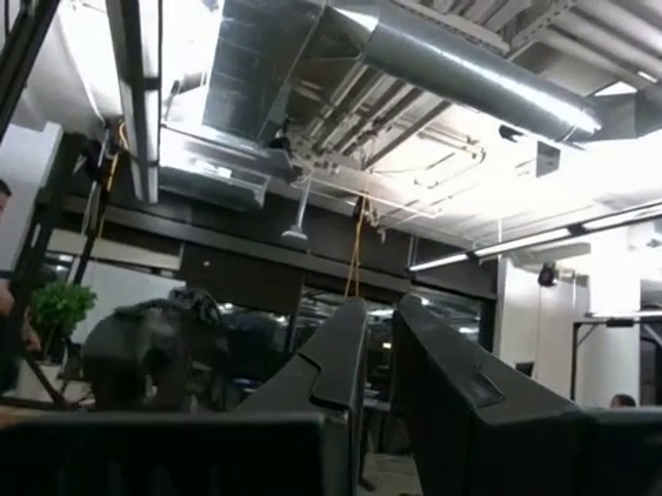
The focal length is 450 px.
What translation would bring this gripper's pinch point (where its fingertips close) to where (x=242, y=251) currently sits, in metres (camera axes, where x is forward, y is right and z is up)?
(4.802, -0.972, -0.020)

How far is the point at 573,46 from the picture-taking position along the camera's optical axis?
7.410 ft

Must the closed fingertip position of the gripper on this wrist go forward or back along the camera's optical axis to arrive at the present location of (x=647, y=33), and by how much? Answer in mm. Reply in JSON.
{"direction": "forward", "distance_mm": 2009}

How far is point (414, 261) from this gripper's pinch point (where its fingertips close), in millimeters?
5234

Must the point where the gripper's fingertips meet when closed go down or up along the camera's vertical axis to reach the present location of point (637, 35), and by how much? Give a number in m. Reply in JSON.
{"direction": "up", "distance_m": 1.068}

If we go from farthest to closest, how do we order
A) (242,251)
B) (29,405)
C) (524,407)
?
(242,251) → (29,405) → (524,407)

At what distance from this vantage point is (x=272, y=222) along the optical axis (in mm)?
5066

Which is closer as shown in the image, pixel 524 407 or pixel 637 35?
pixel 524 407

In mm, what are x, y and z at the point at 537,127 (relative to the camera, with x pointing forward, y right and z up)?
(2467, 1157, 676)

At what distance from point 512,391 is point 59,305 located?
6.610 ft

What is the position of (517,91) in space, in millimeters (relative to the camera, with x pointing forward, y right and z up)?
(2280, 968, 809)

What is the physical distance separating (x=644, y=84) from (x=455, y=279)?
310.4 centimetres

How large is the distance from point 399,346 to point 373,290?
507.0 centimetres

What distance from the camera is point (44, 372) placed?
170.8 centimetres

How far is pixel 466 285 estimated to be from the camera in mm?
5214

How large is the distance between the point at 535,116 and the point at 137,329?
8.032 ft

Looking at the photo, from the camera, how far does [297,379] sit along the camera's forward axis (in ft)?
0.219

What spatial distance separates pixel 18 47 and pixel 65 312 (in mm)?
1285

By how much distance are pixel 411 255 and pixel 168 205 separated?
276.0 centimetres

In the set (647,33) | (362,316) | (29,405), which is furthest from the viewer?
(647,33)

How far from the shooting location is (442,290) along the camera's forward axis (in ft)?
17.095

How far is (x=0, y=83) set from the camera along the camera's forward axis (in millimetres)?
728

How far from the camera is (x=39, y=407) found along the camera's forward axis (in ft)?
5.237

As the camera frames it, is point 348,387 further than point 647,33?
No

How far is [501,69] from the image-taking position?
88.16 inches

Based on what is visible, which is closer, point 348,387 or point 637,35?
point 348,387

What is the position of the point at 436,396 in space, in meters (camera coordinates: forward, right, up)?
(0.072, 0.017, -0.024)
